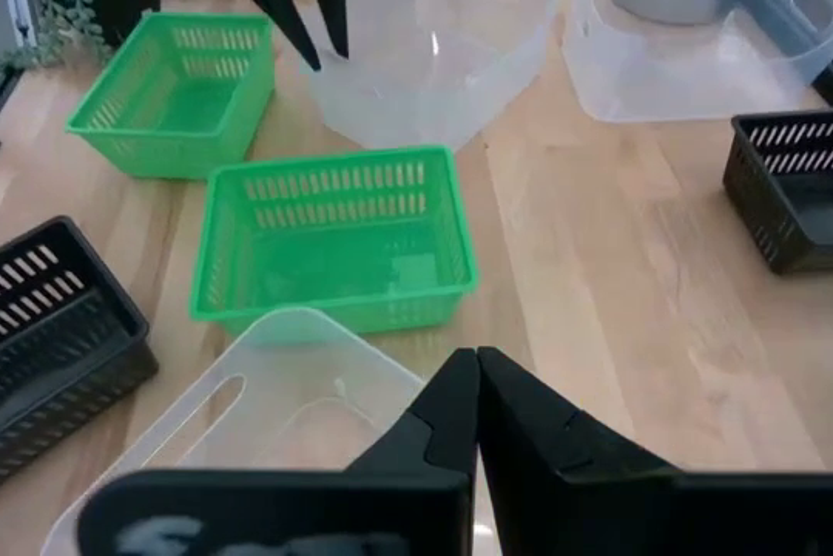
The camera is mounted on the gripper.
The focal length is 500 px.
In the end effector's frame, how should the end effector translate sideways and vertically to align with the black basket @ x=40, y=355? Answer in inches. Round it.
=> It's 10 in to the left and 4 in down in the gripper's frame.
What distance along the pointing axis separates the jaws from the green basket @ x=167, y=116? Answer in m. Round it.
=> 0.35 m forward.
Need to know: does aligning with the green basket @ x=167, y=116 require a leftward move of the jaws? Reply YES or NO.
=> YES
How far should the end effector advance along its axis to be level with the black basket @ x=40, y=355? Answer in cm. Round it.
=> Still 17 cm.
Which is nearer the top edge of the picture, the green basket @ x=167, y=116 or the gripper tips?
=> The green basket @ x=167, y=116 is nearer the top of the picture than the gripper tips.
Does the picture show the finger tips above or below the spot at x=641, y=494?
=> In the picture, the finger tips are above the spot at x=641, y=494.
